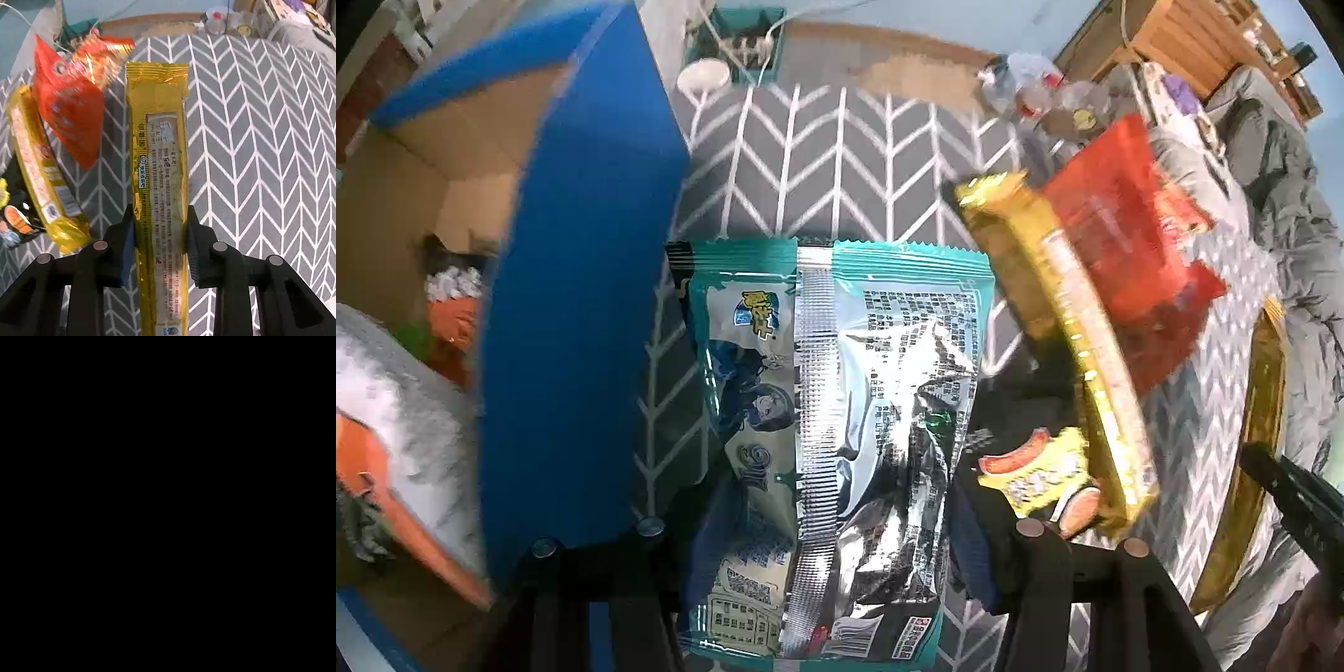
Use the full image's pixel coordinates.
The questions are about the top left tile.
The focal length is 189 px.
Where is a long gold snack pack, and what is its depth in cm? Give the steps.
Pixel: (160, 154)
Edges: (132, 203), (187, 203)
Span in the image = 187 - 132 = 55 px
True span ≈ 3.1 cm
Depth = focal length · true span / span in the image = 189 · 3.1 / 55 = 10.7 cm
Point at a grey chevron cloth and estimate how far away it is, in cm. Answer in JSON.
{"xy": [259, 149], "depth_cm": 17.7}
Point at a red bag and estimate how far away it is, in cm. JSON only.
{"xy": [67, 109], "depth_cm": 15.0}
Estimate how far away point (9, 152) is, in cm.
20.2
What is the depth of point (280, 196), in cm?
16.7
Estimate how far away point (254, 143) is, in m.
0.179
